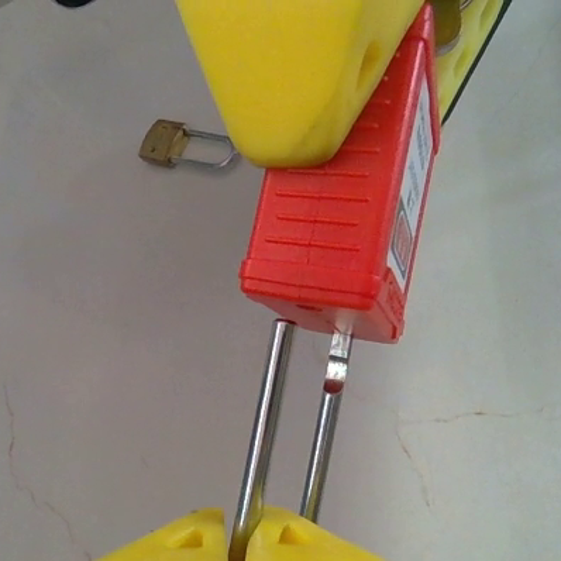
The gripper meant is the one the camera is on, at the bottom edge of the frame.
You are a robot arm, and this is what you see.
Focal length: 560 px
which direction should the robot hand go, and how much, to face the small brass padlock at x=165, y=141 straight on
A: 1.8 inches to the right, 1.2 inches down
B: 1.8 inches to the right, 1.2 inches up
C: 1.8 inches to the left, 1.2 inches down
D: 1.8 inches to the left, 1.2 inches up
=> D
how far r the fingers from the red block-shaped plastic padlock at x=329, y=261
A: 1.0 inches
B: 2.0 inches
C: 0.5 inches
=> B
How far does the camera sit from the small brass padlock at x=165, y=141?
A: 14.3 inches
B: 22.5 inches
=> A
